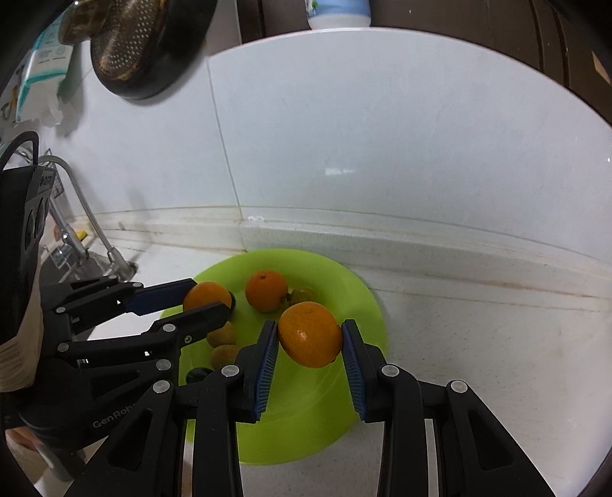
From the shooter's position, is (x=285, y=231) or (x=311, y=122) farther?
(x=285, y=231)

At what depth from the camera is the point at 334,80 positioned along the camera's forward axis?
15.3cm

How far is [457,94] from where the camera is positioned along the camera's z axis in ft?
0.416

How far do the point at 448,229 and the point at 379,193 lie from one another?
0.280 ft

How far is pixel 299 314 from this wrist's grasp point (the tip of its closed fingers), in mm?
24

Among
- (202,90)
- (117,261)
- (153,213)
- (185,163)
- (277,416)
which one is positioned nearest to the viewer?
(277,416)

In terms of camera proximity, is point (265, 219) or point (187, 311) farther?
point (265, 219)

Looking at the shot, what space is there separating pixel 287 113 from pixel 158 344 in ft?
0.673

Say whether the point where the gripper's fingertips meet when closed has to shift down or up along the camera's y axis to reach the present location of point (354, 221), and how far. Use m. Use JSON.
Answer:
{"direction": "up", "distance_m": 0.081}

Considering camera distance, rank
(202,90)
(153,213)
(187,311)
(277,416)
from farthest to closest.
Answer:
(153,213)
(202,90)
(277,416)
(187,311)

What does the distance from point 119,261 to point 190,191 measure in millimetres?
177

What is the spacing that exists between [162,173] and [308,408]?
0.332 metres

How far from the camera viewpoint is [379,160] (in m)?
0.193

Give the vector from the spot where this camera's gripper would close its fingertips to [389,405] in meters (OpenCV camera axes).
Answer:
(0.024, 0.007, -0.069)

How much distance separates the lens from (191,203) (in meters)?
0.293

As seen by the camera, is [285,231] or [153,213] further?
[153,213]

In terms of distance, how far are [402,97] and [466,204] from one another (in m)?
0.119

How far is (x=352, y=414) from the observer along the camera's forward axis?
0.135 metres

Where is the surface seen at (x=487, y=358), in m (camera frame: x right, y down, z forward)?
(0.167, 0.090, 0.161)

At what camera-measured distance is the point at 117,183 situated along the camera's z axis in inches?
12.00

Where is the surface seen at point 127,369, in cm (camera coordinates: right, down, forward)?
(-7.9, 4.6, 7.2)

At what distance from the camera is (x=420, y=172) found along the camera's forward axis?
188 millimetres

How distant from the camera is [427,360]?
6.88 inches

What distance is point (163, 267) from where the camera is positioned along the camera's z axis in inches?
11.99

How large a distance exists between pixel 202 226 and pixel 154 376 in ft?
0.849

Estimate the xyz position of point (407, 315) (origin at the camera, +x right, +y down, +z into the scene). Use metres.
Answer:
(0.096, 0.051, 0.213)

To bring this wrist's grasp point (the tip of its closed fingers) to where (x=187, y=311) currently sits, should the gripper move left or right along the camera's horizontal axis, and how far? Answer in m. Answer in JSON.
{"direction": "left", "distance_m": 0.073}
